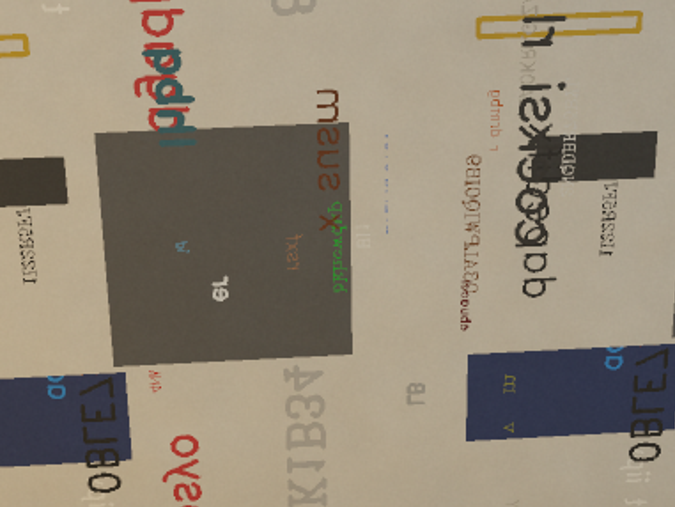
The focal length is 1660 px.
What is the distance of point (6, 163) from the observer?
0.55 metres

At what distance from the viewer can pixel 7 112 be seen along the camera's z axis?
540mm

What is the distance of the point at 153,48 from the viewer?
1.753 feet

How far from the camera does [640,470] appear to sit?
0.62 metres

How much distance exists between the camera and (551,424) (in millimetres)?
606

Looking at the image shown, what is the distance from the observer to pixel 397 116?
0.55m
